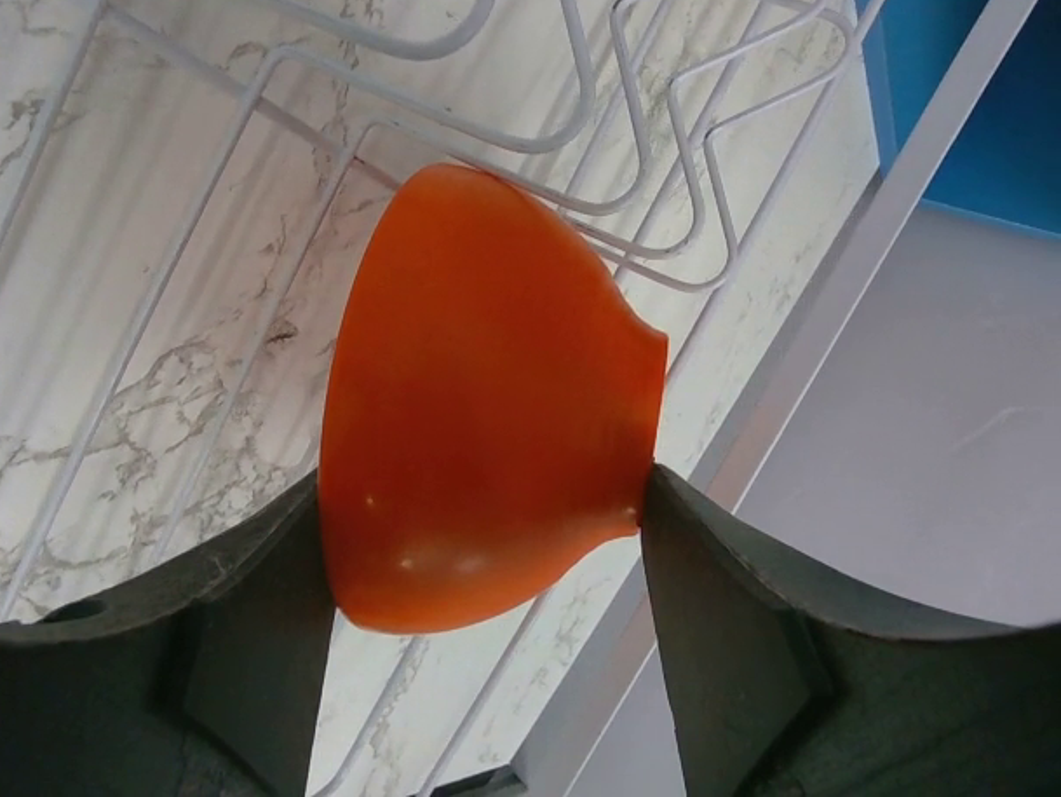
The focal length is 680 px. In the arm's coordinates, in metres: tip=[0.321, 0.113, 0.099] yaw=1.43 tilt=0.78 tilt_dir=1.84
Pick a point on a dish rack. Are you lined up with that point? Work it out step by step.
Dish rack: pixel (424, 124)
Spot straight below the gripper: (491, 475)
Error right in the image ≈ 0.051 m (as if seen from straight overhead; perspective puts the point's pixel left of the landing spot)
Error up in the image ≈ 0.052 m
Image right, in the arm's axes = (cos(yaw), sin(yaw)) = (cos(1.43), sin(1.43)) = (0.140, 0.990)
Image up, in the arm's axes = (-sin(yaw), cos(yaw)) = (-0.990, 0.140)
Move = error right · image right + error up · image up = 0.051 · (0.140, 0.990) + 0.052 · (-0.990, 0.140) = (-0.044, 0.058) m
Target = tip + move = (0.321, 0.113) + (-0.044, 0.058) = (0.277, 0.171) m
Length of the move = √((-0.044)² + 0.058²) = 0.073 m
Lined up (within 0.02 m)? 0.073 ≥ 0.02, so no
